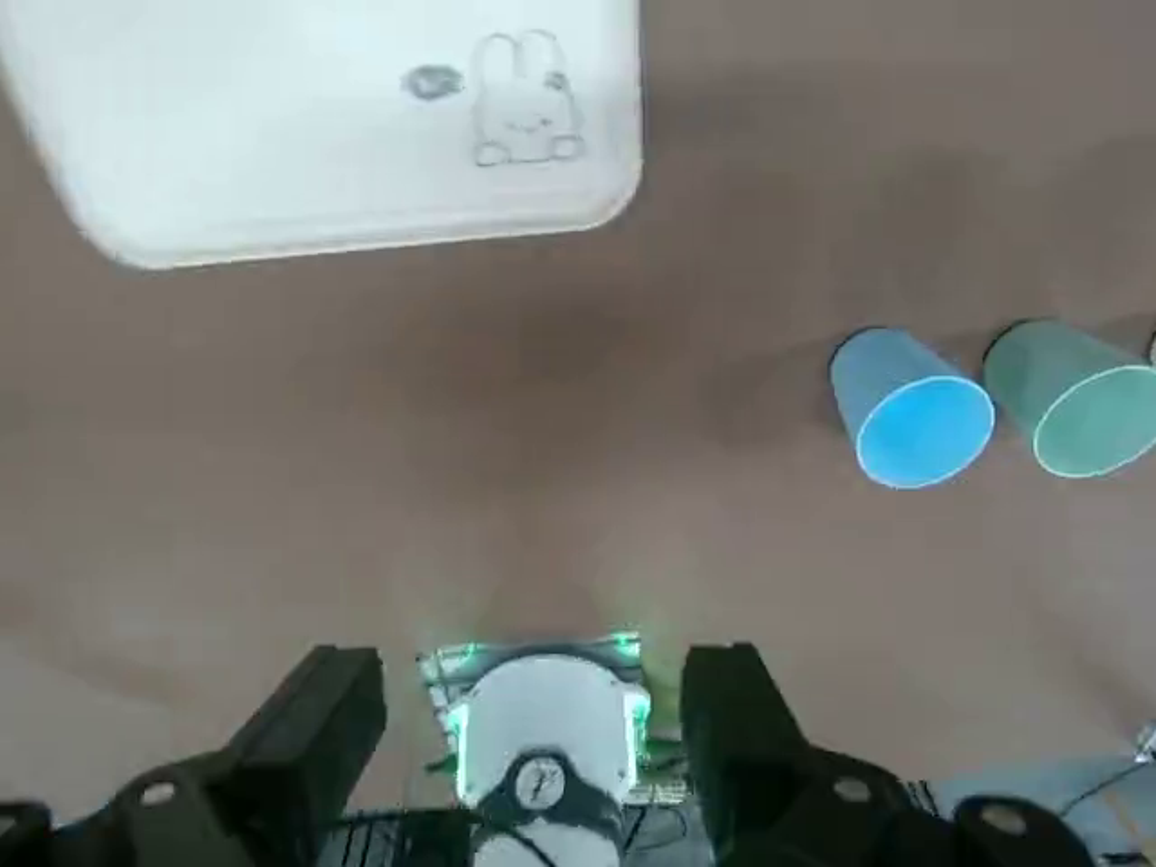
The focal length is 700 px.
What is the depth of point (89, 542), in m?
0.525
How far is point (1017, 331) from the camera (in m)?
0.440
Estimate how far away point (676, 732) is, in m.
0.701
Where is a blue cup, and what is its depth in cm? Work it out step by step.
Pixel: (913, 409)
Edge pixels: (839, 345), (961, 468)
Apparent size = √((961 - 839)² + (468 - 345)²) = 173 px
Actual size ≈ 10.4 cm
Depth = focal length × actual size / apparent size = 700 × 10.4 / 173 = 42.1 cm
